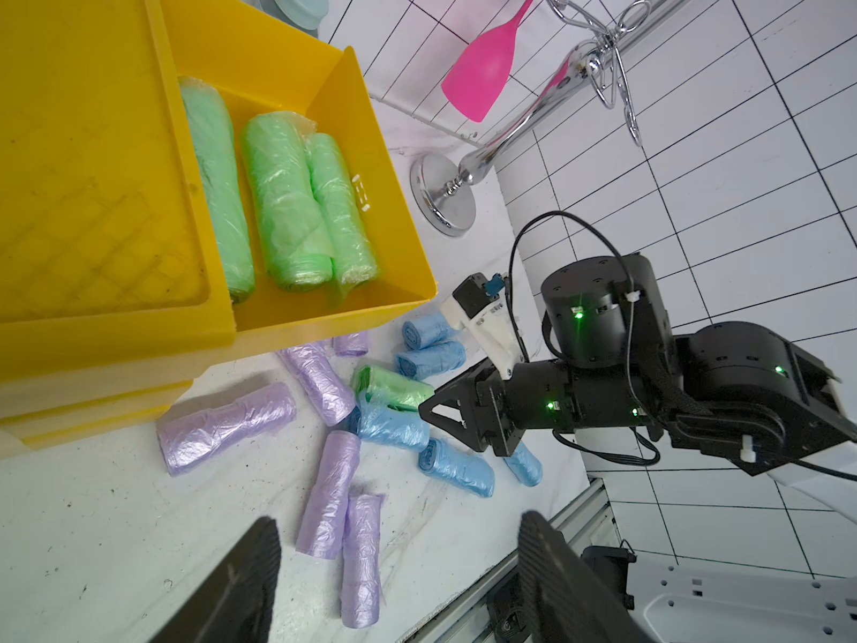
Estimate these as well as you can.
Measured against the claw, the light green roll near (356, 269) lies left.
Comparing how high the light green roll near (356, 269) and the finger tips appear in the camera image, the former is higher.
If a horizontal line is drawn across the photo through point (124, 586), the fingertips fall above it.
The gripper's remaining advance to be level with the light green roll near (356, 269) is 6.8 inches.
